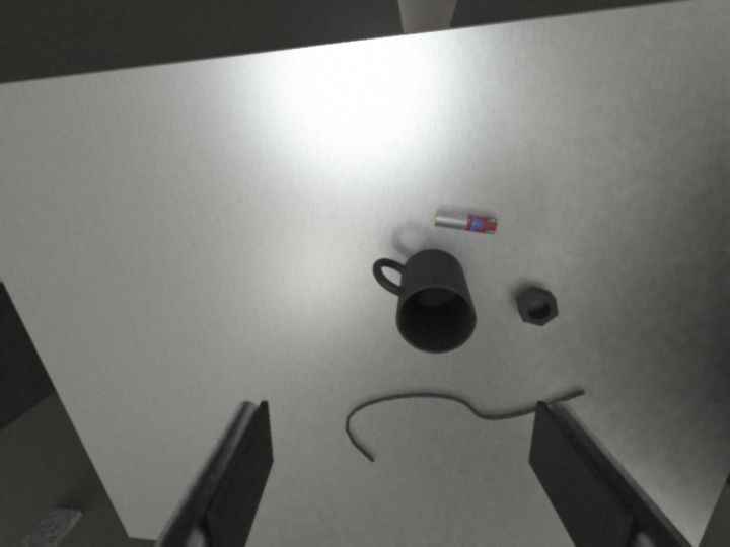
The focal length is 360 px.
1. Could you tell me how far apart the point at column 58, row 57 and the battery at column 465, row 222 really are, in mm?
1593
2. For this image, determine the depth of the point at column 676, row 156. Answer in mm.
348
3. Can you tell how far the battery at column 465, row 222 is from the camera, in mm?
383
